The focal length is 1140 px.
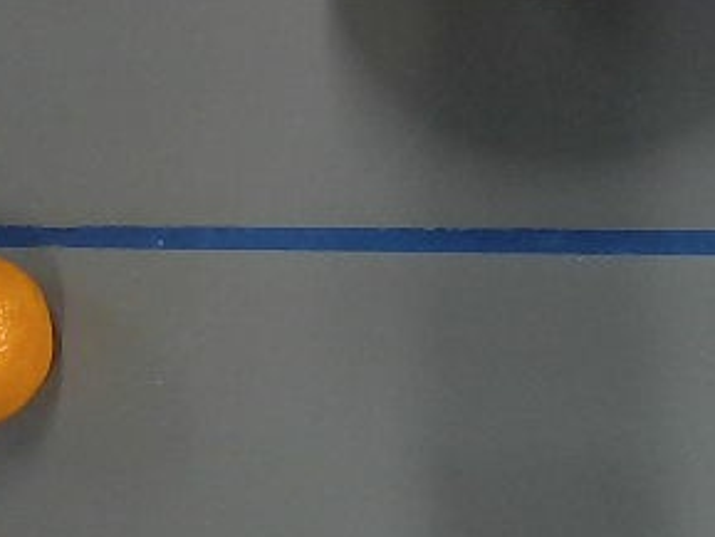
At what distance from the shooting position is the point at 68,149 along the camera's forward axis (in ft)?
1.70

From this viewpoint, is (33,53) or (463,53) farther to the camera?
(33,53)

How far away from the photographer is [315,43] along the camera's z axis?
48.8 centimetres

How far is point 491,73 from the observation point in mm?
465

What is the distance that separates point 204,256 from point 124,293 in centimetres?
4.0

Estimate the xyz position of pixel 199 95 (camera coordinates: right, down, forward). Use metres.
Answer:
(-0.069, -0.076, 0.502)

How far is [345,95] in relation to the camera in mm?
482

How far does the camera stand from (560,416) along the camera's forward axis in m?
0.45

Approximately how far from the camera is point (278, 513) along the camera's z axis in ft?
1.57

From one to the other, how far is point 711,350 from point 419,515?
13.3 centimetres

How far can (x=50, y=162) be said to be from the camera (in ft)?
1.71

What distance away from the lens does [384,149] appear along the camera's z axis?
1.560ft

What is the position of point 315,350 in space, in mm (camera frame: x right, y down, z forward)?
(-17, 34, 479)

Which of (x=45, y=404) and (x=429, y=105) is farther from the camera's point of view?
(x=45, y=404)

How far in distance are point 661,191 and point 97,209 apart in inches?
9.61

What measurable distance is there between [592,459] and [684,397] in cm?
4.3

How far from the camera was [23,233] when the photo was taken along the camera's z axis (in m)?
0.52

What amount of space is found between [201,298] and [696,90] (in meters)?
0.22

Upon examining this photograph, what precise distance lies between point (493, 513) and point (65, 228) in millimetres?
225

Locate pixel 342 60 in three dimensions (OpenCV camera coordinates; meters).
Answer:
(-0.006, -0.088, 0.484)

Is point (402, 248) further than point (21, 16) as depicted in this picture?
No
